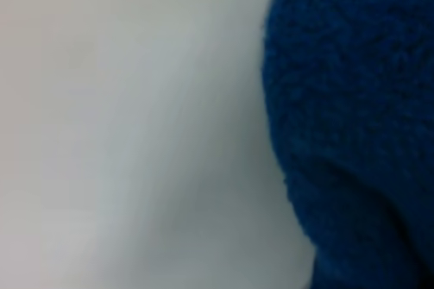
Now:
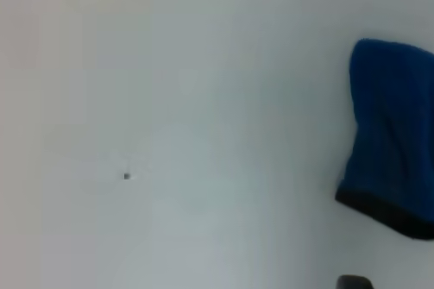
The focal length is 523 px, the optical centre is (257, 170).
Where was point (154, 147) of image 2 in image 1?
[84, 157]
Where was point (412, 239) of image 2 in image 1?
out of view
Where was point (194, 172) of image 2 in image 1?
[179, 243]
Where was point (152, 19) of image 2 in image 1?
out of view
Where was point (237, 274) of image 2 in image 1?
out of view
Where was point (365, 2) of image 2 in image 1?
out of view
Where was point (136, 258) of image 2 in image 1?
out of view
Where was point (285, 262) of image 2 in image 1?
out of view
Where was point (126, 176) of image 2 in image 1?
out of view
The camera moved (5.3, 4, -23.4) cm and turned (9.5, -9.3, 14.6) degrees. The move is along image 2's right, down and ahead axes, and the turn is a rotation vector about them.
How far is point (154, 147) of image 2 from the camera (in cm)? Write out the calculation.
In image 1: (84, 157)
Lens distortion: small
With the camera's turn undone = (84, 157) rotated by (-9.5, 9.3, -14.6) degrees = (185, 275)
Shift in y = 275 − 147 = 128 px
Pixels from centre = 275 − 170 = 105 px
Depth = (focal length × move down − pixels from centre × move ahead) / shift = (523 × 4 − 105 × (-23.4)) / 128 = (2092 − (-2457)) / 128 = 4549 / 128 = 35.5 cm
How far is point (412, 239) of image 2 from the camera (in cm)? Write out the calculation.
In image 1: out of view, so can't triangulate
Estimated depth ≈ 38.2 cm
